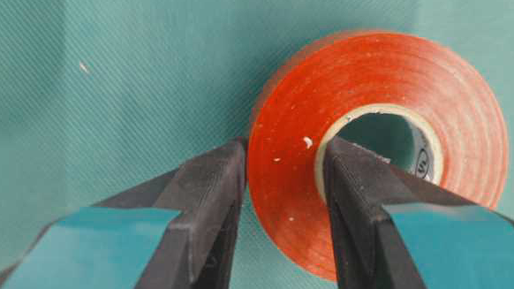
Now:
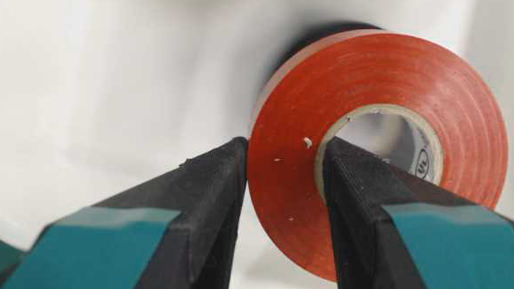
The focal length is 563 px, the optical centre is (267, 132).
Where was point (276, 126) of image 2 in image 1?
moved
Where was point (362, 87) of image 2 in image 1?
moved
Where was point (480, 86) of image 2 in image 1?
moved
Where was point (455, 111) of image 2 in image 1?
moved
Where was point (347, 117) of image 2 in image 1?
moved
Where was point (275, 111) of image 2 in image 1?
moved
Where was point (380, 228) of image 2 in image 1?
on the gripper
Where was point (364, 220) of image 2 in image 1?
on the gripper
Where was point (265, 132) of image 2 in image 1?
moved
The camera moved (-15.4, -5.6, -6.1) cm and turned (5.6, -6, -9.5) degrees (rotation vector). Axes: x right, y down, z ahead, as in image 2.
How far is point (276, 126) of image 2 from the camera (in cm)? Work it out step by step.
In image 1: it moved, so can't triangulate
Depth by eye ~ 14.5 cm
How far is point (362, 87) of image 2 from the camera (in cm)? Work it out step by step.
In image 1: it moved, so can't triangulate
Depth by eye ~ 14.3 cm
